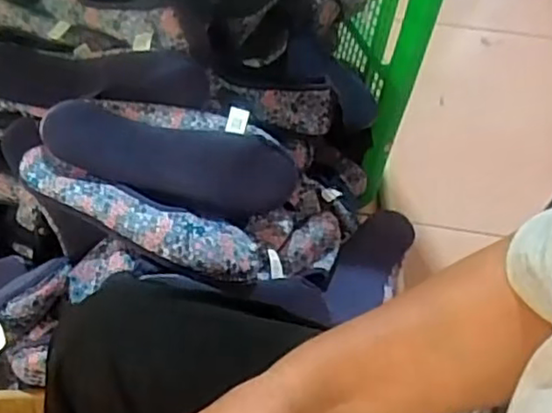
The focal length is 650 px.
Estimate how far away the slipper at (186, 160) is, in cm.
71.1
